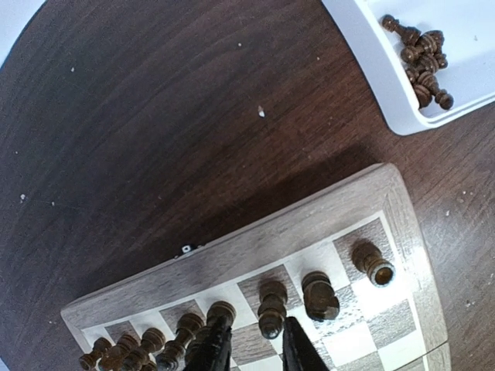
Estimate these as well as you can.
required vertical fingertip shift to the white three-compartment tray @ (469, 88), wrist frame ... up by 4 inches
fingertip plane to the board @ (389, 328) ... 1 inch
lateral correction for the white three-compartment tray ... right
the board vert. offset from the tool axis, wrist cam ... down by 2 inches
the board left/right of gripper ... right
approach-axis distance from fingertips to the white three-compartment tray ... 4 inches
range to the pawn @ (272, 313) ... 5 inches
